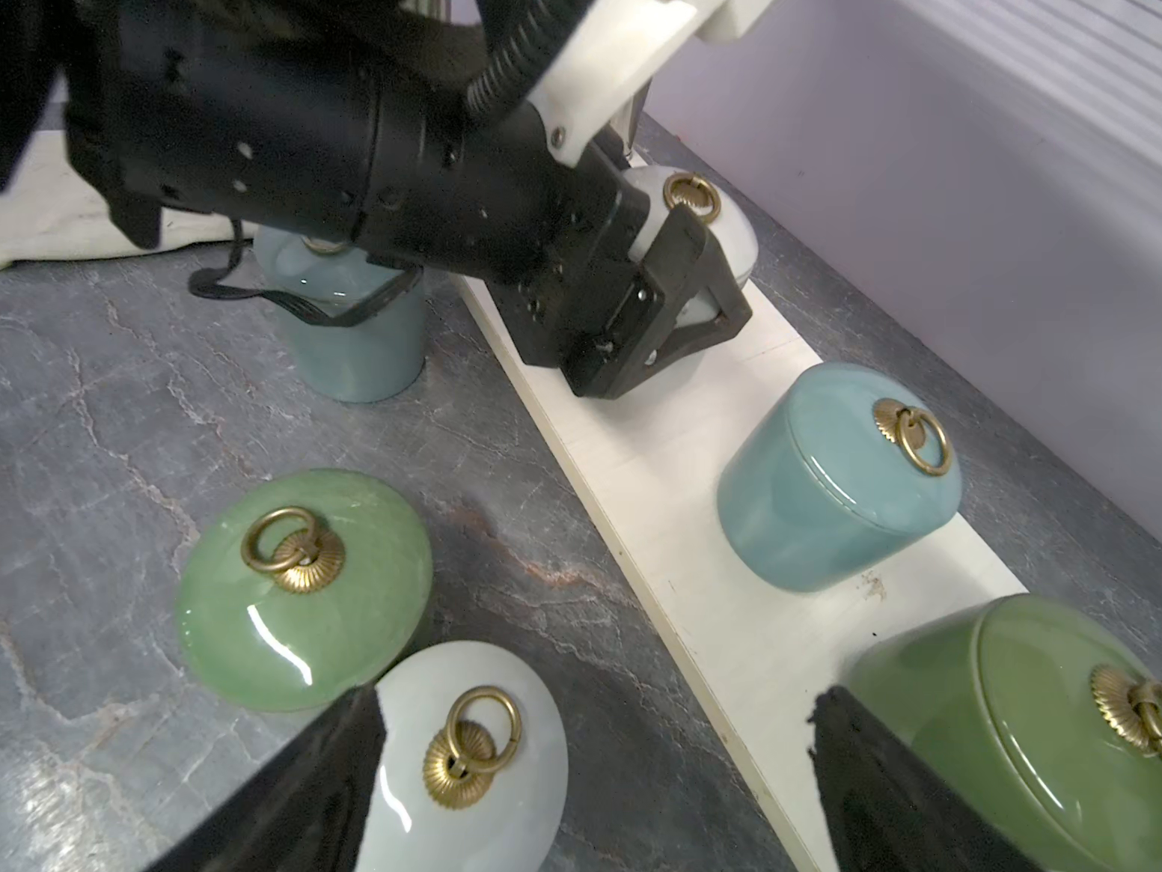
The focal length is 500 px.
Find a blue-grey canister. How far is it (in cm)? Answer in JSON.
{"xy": [838, 486], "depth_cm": 18.5}
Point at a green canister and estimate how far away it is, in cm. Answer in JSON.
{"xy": [304, 591], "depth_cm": 16.4}
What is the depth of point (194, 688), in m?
0.219
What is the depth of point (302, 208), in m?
0.127
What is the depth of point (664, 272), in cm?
16.5
